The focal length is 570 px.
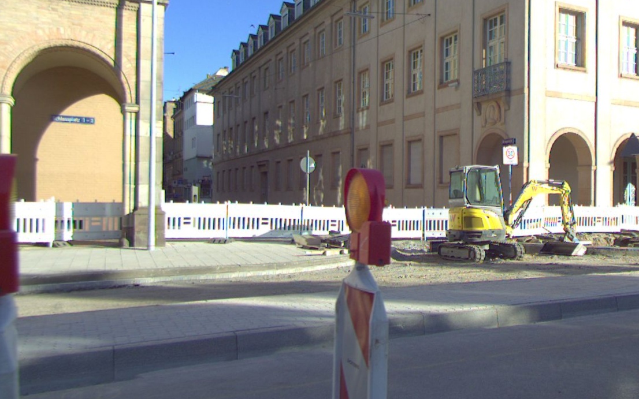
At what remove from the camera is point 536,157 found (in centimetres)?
1960

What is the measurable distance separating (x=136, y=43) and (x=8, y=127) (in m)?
4.72

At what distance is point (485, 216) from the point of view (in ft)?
46.7

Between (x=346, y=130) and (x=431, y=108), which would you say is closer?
(x=431, y=108)

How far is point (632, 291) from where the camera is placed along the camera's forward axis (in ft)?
23.9

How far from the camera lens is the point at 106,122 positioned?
1753 cm

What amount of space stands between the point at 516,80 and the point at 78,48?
13722 mm

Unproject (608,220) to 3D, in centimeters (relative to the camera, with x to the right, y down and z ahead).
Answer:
(1112, 77, 2072)

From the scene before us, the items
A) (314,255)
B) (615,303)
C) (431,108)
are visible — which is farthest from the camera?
(431,108)

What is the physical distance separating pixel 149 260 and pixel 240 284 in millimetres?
2570

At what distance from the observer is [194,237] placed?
1647 cm

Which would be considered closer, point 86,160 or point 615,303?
point 615,303

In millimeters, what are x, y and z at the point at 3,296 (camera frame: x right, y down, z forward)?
(-4727, 1413, 9404)

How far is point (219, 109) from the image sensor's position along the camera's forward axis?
2532 inches

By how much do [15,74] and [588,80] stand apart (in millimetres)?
18755

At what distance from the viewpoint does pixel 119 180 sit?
15.0 metres

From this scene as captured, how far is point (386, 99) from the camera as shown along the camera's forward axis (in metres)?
28.7

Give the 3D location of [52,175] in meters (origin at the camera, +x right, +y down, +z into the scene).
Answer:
(-7.36, -0.66, 17.13)

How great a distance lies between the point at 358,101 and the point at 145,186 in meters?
19.8

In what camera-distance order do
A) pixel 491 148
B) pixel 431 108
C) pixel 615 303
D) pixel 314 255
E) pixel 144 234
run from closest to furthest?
pixel 615 303 → pixel 314 255 → pixel 144 234 → pixel 491 148 → pixel 431 108

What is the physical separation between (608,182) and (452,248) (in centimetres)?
1406

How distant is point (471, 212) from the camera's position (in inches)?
563

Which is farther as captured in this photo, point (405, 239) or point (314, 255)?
point (405, 239)
